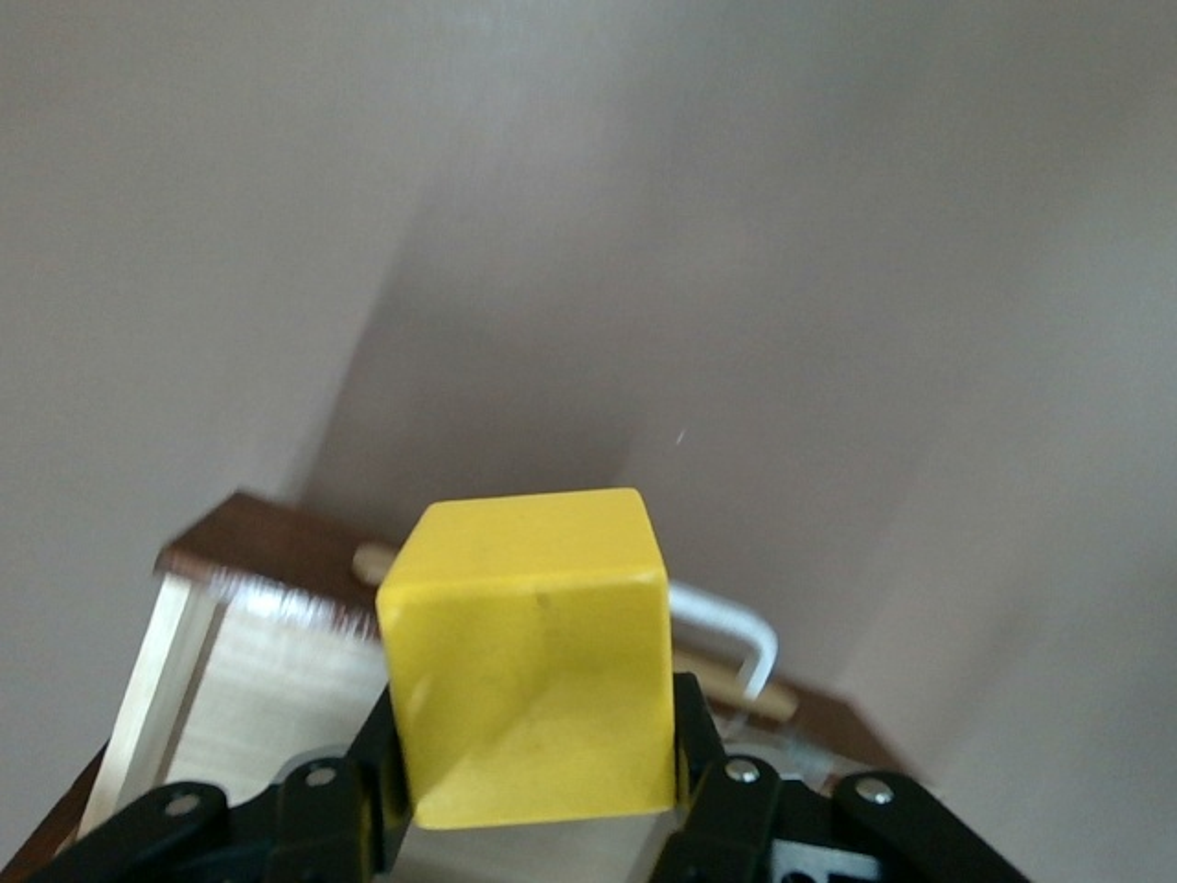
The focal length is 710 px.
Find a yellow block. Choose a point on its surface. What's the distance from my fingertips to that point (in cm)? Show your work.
Where the fingertips would meet: pixel (546, 703), depth ≈ 16.4 cm
Yellow block: pixel (525, 606), depth ≈ 11.9 cm
Forward = object depth - fingertip depth = 11.9 - 16.4 = -4.5 cm
Right of the fingertips ≈ -0.1 cm
Down from the fingertips ≈ -3.3 cm
Straight-line distance = √(forward² + right² + down²) = √((-4.5)² + (-0.1)² + (-3.3)²) = 5.6 cm
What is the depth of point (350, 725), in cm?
32.9
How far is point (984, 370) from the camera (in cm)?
44.9
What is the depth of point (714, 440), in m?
0.443
